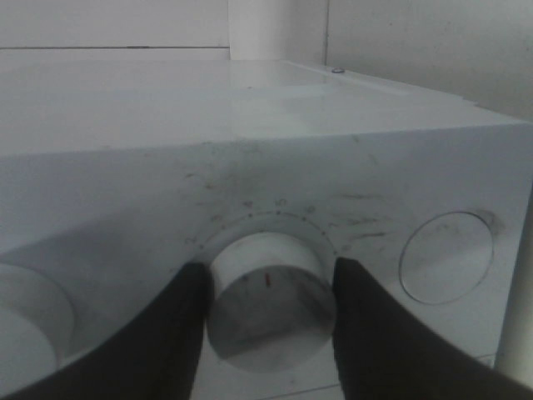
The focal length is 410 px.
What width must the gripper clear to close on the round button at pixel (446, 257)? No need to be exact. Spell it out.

Three centimetres.

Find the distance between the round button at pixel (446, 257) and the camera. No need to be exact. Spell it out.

Fourteen centimetres.

